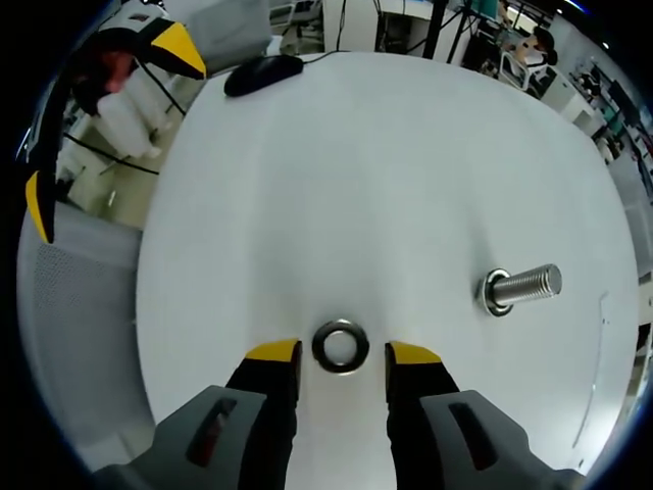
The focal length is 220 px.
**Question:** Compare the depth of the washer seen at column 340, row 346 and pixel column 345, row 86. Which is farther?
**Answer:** Pixel column 345, row 86.

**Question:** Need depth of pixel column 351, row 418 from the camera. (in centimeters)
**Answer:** 10.8 cm.

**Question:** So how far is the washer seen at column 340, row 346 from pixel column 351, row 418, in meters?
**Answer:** 0.052 m.

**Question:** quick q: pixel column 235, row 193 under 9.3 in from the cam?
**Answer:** Yes.

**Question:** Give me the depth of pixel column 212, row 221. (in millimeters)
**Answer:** 150 mm.

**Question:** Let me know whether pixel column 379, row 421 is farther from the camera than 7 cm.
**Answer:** Yes.

